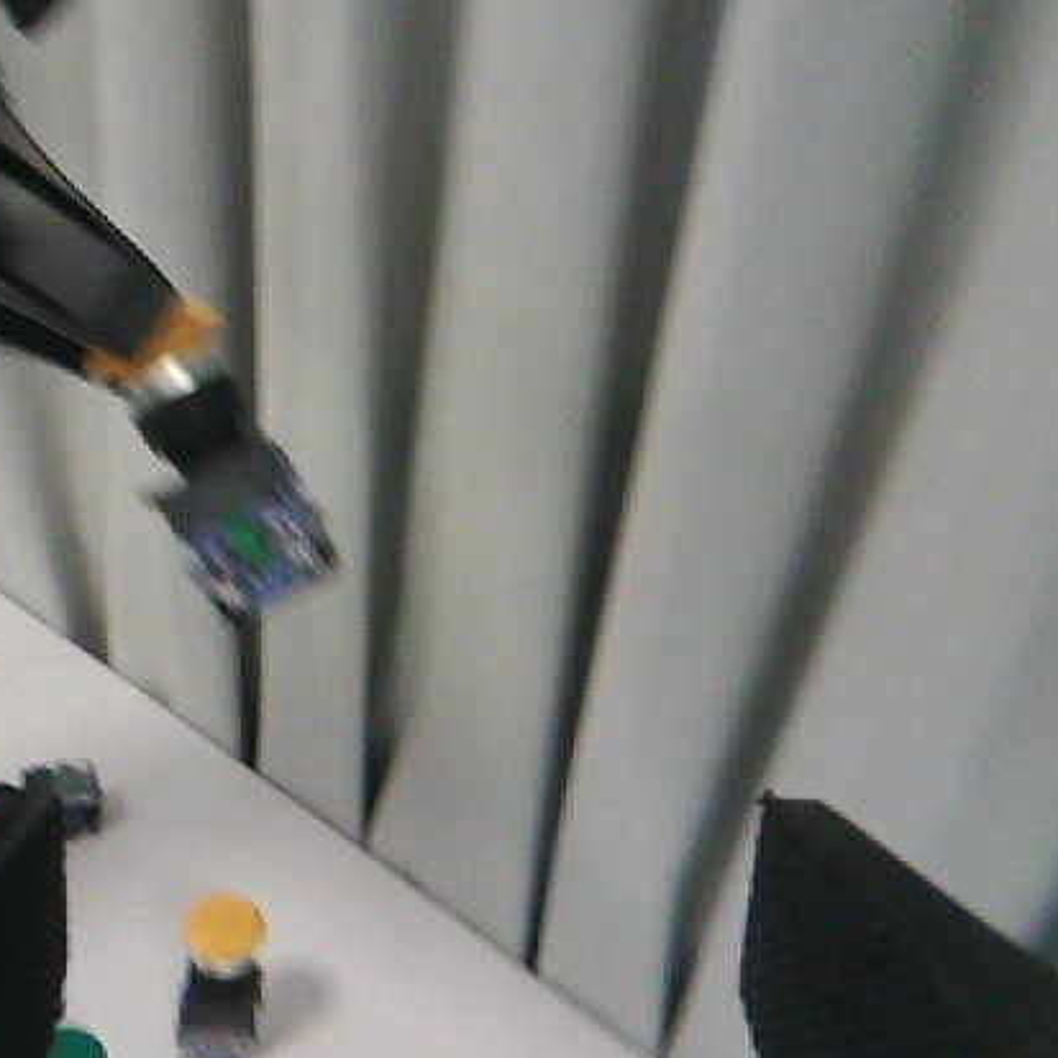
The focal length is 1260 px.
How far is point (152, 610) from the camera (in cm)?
80.0
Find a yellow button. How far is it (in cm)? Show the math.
Location: (224, 928)
Opposite edges: (185, 927), (265, 927)
Size in pixels = 265 - 185 = 80 px
Actual size ≈ 3.6 cm
Depth = focal length × actual size / size in pixels = 1260 × 3.6 / 80 = 56.7 cm
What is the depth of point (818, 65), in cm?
39.9
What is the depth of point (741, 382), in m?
0.458
